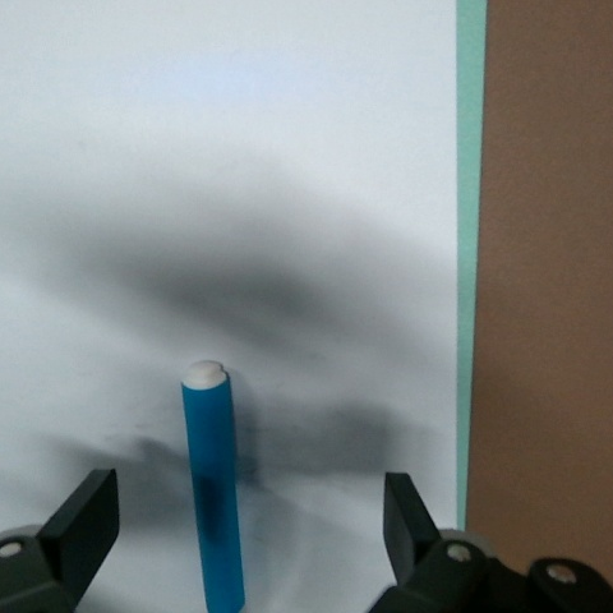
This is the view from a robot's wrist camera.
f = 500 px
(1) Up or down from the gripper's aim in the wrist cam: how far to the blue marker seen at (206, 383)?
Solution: up 33 millimeters
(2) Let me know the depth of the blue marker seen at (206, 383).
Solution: 169 millimeters
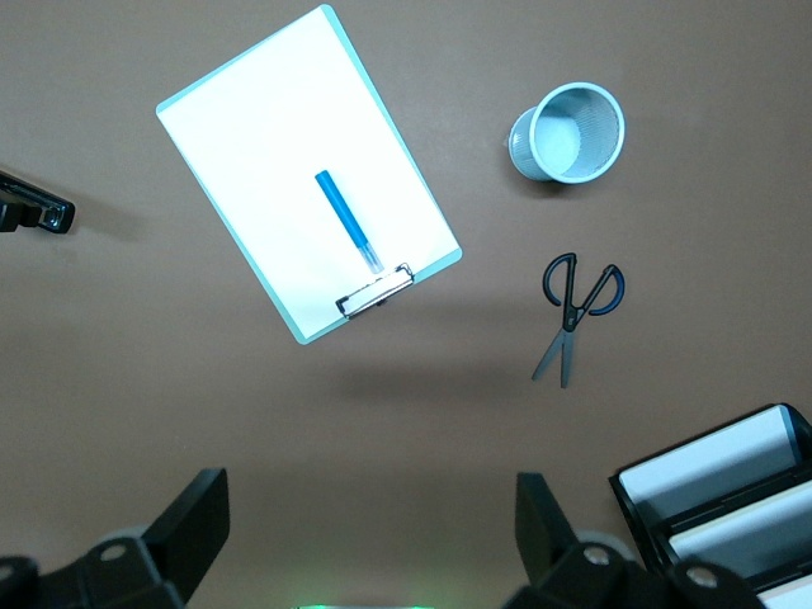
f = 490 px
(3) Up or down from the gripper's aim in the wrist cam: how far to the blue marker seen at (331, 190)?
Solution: up 142 millimeters
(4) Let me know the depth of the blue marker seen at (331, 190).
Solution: 540 millimeters
